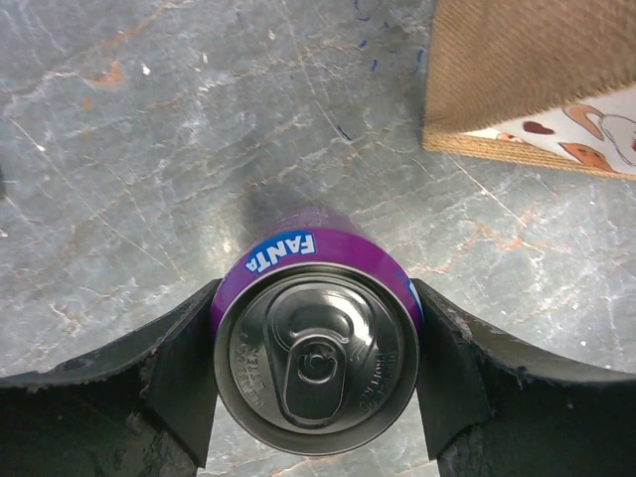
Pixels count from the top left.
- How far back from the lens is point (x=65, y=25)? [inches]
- Roughly 8.1 in.
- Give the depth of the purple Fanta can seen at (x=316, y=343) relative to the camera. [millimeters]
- Roughly 98 mm.
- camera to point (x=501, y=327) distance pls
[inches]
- Roughly 9.9 in.
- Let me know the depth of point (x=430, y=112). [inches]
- Roughly 8.8 in.
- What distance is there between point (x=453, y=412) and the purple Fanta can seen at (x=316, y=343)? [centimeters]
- Roughly 3.7 cm.
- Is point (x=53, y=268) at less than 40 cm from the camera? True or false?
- True.
